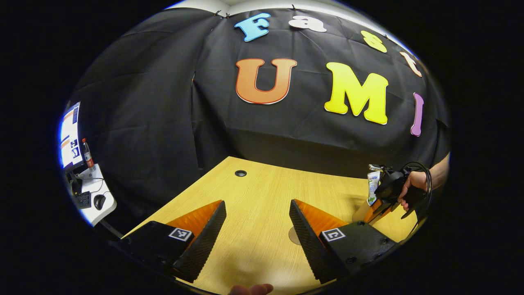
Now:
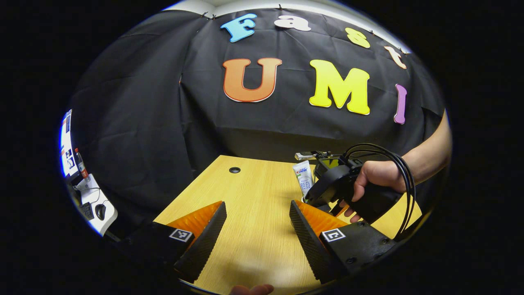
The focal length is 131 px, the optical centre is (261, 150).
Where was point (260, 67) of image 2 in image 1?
[274, 68]
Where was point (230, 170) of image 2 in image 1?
[236, 173]
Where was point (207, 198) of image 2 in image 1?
[209, 199]
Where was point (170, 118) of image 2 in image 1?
[180, 116]
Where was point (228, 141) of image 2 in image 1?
[238, 143]
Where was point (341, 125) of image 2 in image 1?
[356, 134]
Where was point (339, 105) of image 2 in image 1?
[355, 113]
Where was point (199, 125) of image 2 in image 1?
[210, 125]
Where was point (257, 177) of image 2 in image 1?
[263, 182]
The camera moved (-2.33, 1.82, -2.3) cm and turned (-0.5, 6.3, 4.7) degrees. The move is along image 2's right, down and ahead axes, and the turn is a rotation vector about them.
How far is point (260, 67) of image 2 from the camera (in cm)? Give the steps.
In image 1: (274, 68)
Lens distortion: too large to triangulate
Depth by eye ≈ 54.1 cm
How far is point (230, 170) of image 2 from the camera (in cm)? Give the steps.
In image 1: (236, 173)
Lens distortion: small
With the camera's turn undone = (236, 173) rotated by (0.5, -6.3, -4.7) degrees = (223, 175)
Parallax in x = 223 - 230 = -7 px, too small to triangulate
Depth by eye ≈ 57.6 cm
